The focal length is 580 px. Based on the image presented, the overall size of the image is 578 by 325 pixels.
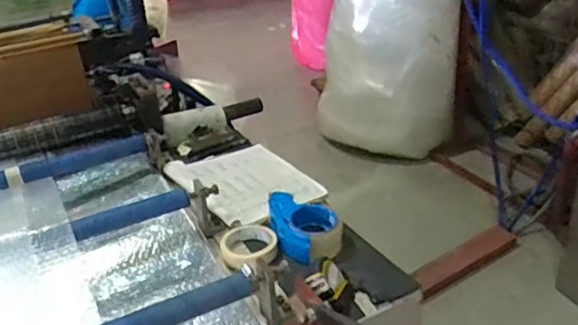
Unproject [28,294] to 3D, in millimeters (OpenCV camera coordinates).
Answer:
(-356, 181, 793)

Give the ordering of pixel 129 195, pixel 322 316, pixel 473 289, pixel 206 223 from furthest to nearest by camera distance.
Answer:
pixel 473 289, pixel 129 195, pixel 206 223, pixel 322 316

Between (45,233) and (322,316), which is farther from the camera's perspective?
(45,233)

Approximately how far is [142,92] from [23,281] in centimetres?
57.7

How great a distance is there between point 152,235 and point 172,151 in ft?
1.074

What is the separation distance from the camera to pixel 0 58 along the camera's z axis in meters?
1.301

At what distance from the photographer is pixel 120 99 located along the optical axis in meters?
1.440

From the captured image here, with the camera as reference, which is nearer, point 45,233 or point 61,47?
point 45,233

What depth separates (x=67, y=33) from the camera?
132.9 centimetres

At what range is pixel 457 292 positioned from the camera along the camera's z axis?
1.854m

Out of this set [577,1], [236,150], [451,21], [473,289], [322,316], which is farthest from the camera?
[451,21]

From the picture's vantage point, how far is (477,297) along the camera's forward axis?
1870 mm

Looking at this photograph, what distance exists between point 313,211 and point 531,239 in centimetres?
142.9

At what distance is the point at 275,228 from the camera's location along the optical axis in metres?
0.991

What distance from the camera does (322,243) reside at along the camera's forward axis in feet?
3.105

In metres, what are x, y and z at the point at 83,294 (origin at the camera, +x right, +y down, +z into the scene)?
(-0.282, 0.182, 0.796)

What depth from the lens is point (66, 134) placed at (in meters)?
1.243

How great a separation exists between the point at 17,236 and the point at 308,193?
0.523m

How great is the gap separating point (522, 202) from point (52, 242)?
1938 mm

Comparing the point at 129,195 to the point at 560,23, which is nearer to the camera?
the point at 129,195

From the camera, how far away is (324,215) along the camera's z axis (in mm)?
983

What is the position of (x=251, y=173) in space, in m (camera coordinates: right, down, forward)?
(-0.080, 0.023, 1.234)

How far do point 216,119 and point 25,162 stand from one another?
0.433m
